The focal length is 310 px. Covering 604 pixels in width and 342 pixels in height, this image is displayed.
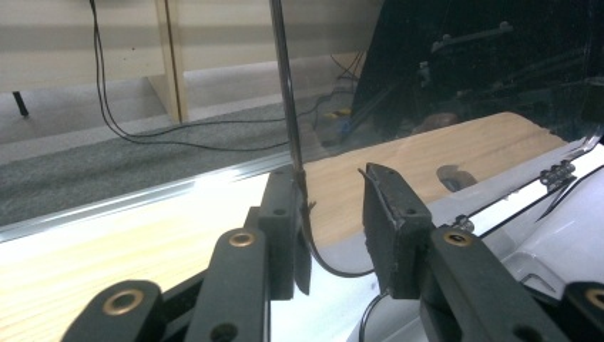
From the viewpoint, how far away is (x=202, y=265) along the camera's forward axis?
0.224m

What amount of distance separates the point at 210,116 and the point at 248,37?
0.401m

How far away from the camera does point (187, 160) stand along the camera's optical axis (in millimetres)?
1224

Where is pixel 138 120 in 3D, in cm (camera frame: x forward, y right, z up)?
(134.6, -71.5, 22.3)

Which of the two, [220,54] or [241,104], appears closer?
[220,54]

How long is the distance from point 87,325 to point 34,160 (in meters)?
1.400

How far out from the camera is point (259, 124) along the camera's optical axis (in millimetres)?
1480

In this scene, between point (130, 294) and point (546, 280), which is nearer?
point (130, 294)

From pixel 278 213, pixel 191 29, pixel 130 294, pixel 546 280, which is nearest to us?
pixel 130 294

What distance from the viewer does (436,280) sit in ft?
0.205

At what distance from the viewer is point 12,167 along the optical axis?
1063 mm

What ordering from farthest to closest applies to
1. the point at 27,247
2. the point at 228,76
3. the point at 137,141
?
the point at 228,76 > the point at 137,141 > the point at 27,247

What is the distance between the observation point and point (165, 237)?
23.7 centimetres

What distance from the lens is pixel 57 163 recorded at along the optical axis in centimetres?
110.6

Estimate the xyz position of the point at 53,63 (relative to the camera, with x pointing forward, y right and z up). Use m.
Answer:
(0.968, -0.786, 0.341)

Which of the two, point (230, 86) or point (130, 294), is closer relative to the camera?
point (130, 294)

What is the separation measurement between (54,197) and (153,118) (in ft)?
1.655

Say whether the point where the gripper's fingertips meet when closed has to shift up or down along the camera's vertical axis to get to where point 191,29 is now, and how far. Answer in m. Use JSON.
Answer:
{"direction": "up", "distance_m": 0.537}

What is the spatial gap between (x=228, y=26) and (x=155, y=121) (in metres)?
0.520

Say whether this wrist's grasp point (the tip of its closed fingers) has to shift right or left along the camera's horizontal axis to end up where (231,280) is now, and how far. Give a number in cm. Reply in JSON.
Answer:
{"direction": "left", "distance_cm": 2.3}

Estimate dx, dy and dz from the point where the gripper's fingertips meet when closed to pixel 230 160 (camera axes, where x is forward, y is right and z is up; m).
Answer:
(1.156, -0.307, 0.053)

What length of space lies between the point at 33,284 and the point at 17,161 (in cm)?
121.8

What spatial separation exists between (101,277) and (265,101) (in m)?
1.505

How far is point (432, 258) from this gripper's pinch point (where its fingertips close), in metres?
0.053

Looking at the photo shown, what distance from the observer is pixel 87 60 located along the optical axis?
1.005 metres

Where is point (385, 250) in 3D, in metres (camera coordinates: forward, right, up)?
(0.078, 0.021, -0.020)

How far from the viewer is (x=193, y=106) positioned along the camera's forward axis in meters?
1.491
